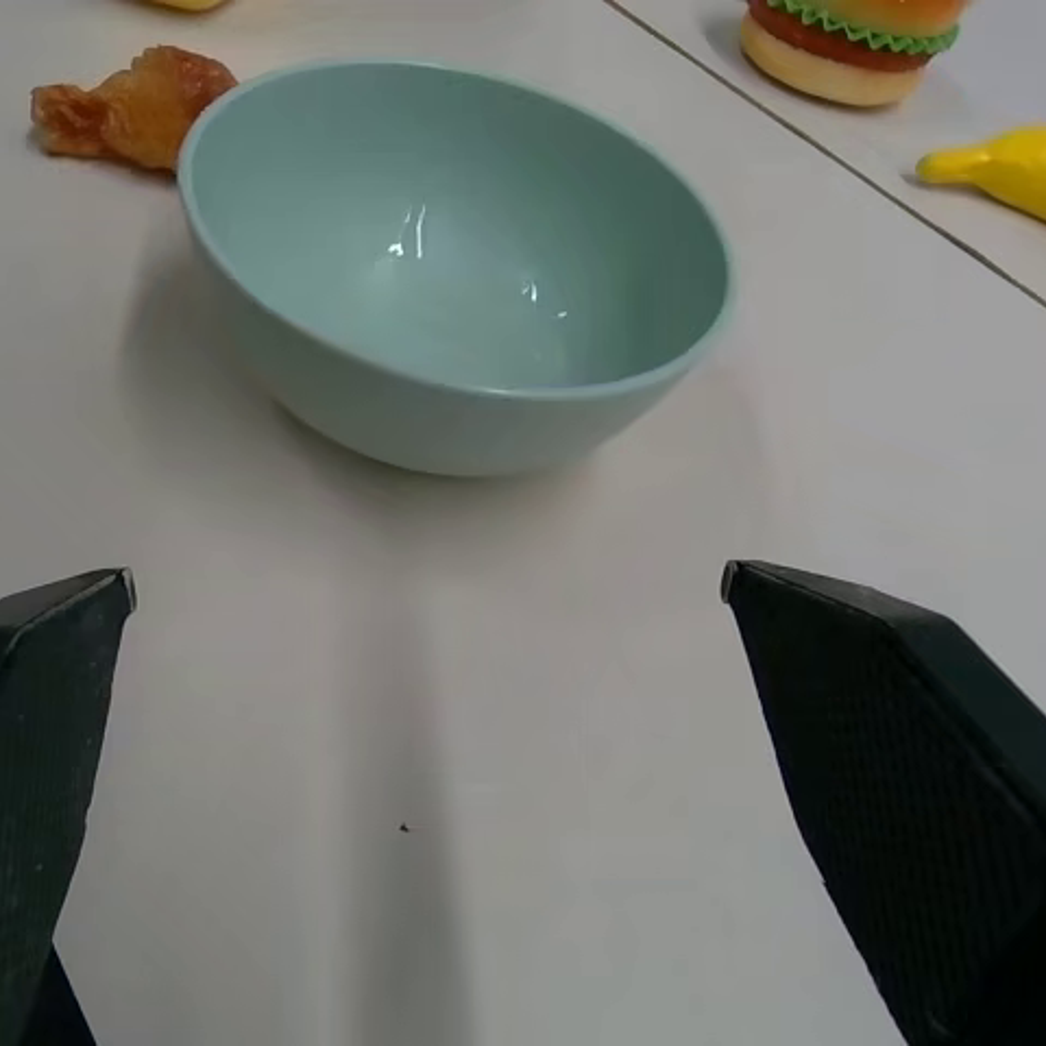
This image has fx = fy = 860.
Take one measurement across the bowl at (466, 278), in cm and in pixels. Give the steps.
Actual size: about 12.8 cm
Edges: (179, 168), (692, 365)
Apparent size = sqrt((692 - 179)^2 + (365 - 168)^2) = 550 px
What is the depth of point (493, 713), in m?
0.189
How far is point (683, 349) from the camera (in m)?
0.214
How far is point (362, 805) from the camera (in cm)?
17.3
